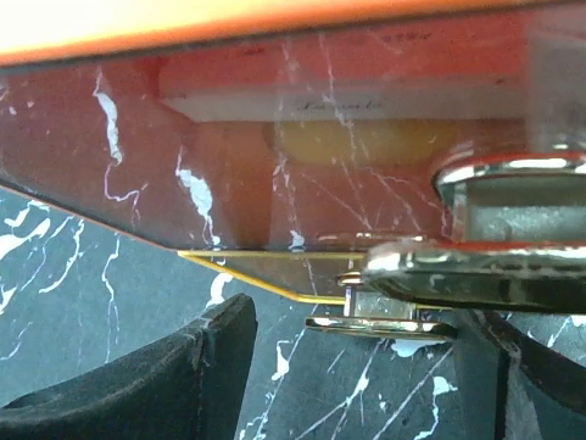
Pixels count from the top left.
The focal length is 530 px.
What depth does the camera see the point at x=174, y=177 at? Report lengths in centimeters.

8.3 cm.

Tell me the distance between the point at x=373, y=421 and the point at x=303, y=347. Report lengths in centimeters.

3.6 cm.

How far from the camera would you say the point at x=375, y=277 is? Report lengths in centimeters.

7.3 cm.

Which is nearer in depth, the point at x=115, y=278 or the point at x=373, y=421?

The point at x=373, y=421.

How far into the scene is the point at x=49, y=190, counting from the camera? Report lengths in centimeters.

9.0 cm.

Give me the depth of the point at x=303, y=347. Report lengths in centimeters.

18.9 cm.

From where this photo was taken, how far away is the point at x=283, y=413? Report lengths in centimeters.

18.5 cm.

